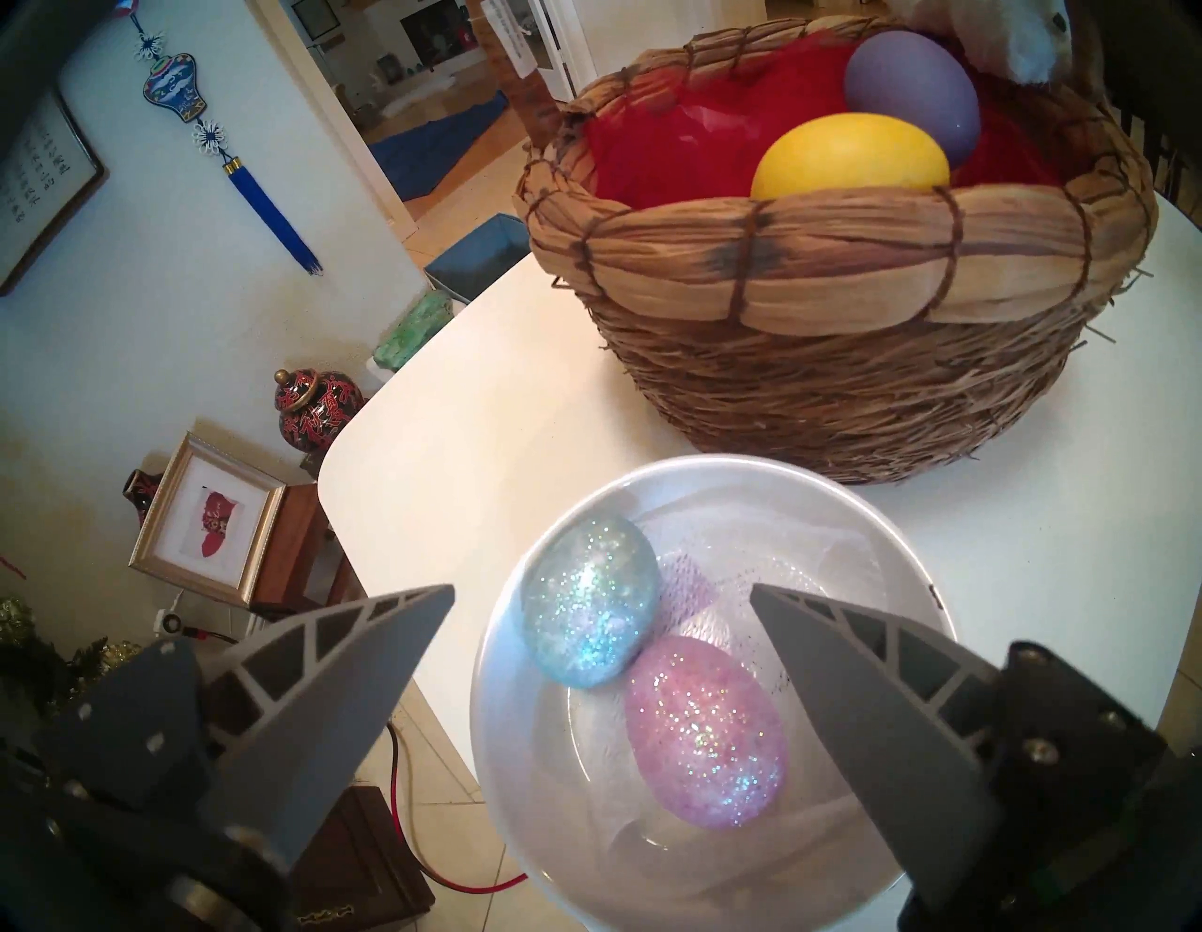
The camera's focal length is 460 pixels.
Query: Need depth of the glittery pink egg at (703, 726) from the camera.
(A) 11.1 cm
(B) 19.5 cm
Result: A
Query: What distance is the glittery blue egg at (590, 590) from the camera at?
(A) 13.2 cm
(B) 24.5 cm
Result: A
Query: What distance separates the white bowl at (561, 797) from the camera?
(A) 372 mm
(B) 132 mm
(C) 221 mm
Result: B
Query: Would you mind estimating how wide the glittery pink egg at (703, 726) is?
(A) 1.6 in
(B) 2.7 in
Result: A
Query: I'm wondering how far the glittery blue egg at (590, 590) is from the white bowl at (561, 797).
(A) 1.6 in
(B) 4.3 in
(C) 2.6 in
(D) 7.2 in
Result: C
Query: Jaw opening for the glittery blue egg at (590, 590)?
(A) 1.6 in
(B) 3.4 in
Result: A
